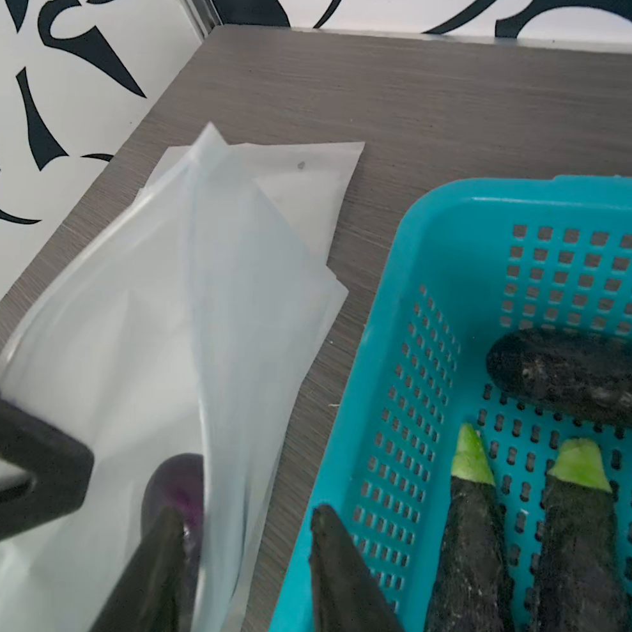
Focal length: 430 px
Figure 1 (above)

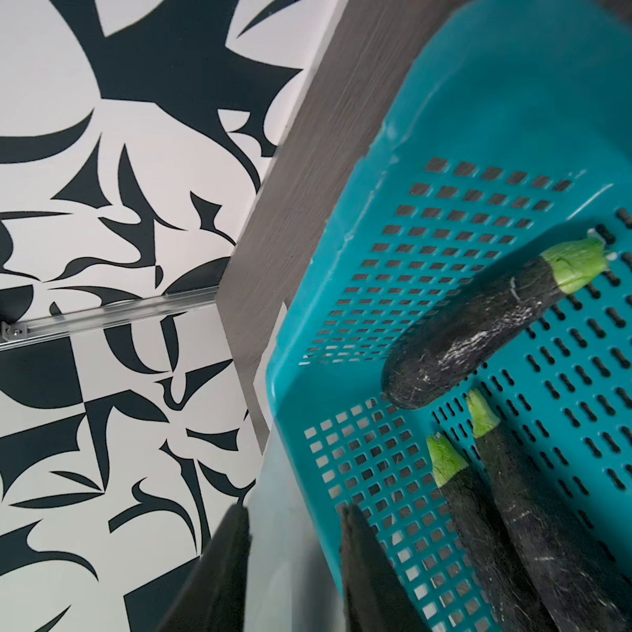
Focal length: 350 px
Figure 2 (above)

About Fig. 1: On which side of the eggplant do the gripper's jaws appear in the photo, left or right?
left
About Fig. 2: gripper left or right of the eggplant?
left
